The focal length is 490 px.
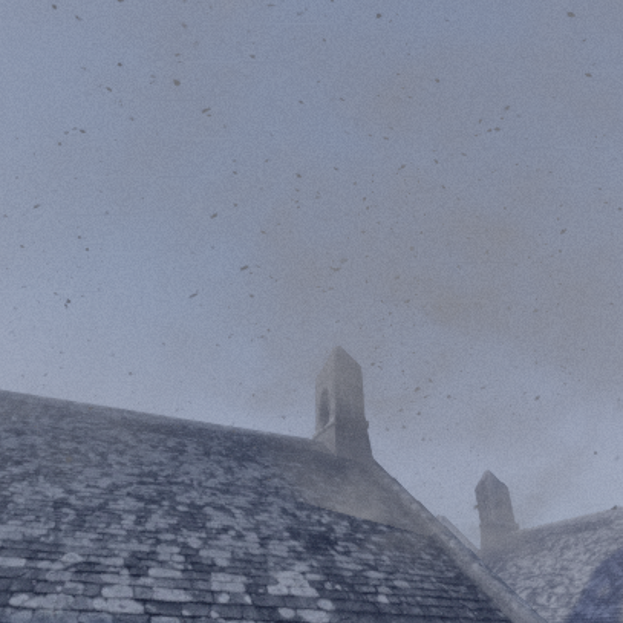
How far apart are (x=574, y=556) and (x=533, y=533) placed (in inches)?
193

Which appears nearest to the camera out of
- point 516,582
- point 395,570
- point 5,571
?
point 5,571

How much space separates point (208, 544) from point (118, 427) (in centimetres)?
583

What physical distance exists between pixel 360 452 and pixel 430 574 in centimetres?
611

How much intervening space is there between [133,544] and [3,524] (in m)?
2.32

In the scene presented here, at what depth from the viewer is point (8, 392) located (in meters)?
13.6

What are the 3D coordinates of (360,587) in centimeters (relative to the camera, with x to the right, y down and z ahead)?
(96, 552, 917)

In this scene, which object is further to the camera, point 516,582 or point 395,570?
point 516,582

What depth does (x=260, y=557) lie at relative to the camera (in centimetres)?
914

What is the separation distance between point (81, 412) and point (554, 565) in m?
22.5

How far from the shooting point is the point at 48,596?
658 cm

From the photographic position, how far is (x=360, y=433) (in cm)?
1683

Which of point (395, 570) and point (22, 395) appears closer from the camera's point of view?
point (395, 570)

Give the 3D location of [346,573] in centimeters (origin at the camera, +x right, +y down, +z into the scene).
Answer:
(71, 543, 950)

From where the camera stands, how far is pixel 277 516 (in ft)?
35.8

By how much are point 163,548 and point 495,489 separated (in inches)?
1092

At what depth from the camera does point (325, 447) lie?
16.4 m

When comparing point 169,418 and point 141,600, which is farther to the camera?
point 169,418

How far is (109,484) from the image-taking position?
33.3 feet

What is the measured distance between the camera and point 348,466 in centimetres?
1534

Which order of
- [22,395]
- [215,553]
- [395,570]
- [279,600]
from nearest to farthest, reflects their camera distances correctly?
[279,600]
[215,553]
[395,570]
[22,395]

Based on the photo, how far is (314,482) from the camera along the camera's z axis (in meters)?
13.3

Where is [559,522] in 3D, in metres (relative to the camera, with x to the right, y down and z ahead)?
(13.33, 11.72, 26.62)
